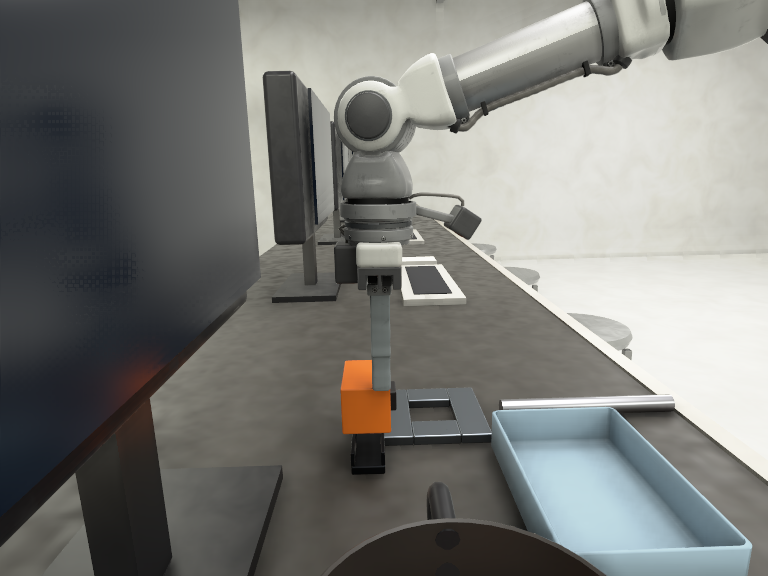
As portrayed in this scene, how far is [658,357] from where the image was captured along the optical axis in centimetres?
308.7

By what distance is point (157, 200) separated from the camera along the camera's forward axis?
0.975ft

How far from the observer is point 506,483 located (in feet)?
1.656

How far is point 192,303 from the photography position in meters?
0.349

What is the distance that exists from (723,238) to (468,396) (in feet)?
24.005

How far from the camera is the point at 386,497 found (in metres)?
0.488

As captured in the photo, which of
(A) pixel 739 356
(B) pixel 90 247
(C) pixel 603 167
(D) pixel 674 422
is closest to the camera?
(B) pixel 90 247

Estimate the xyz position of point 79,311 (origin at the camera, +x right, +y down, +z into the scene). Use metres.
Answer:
(-0.133, 0.010, 0.217)

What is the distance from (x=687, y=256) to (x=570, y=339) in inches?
261.44

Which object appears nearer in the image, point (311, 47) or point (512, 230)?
point (311, 47)

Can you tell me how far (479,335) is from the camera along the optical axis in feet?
3.147

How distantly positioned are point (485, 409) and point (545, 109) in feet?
20.391

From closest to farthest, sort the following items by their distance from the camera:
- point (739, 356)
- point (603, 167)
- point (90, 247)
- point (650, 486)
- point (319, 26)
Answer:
point (90, 247) < point (650, 486) < point (739, 356) < point (319, 26) < point (603, 167)

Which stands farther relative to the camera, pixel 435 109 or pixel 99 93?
pixel 435 109

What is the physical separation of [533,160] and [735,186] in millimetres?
2645

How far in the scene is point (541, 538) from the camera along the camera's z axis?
0.331m

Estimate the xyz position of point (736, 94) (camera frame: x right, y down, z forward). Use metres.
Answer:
(4.338, -2.381, 6.108)

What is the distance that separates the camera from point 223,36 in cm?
44.0

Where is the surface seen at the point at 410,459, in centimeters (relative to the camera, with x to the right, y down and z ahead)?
(2.9, 19.0, 55.1)

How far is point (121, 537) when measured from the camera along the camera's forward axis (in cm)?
33.5

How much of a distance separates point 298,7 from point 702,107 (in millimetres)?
5057

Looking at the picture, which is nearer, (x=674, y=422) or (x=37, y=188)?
(x=37, y=188)

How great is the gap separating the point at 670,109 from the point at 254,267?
23.135 feet
